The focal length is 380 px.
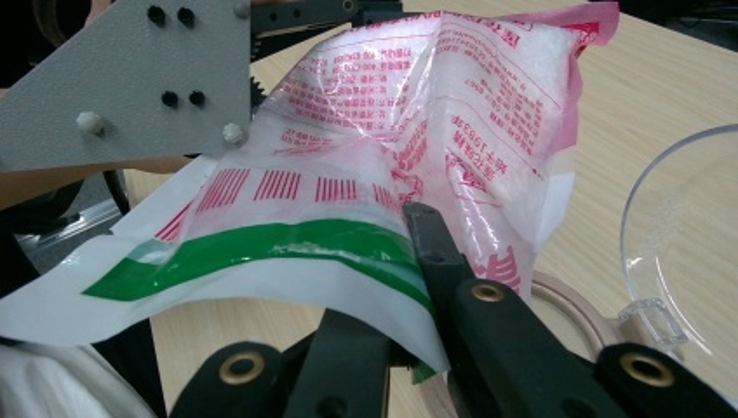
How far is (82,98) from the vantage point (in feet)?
0.303

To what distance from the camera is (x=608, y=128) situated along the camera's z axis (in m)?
0.343

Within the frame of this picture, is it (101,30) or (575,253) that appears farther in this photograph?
(575,253)

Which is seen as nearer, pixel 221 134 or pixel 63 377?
pixel 221 134

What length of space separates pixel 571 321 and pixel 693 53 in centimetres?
40.2

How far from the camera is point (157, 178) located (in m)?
0.390

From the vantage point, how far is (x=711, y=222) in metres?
0.271

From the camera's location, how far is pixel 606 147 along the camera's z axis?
328 mm

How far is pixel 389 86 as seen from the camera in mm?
152

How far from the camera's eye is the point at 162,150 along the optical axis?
105 millimetres

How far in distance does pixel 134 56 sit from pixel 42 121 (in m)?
0.027

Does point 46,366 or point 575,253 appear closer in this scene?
point 575,253

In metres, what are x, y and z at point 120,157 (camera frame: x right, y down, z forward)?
(-0.067, -0.014, 0.101)

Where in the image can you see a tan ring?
[570, 305]

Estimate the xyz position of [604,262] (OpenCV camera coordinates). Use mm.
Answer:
(166, 38, 264)

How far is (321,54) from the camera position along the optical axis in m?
0.156

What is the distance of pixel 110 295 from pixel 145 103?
49mm
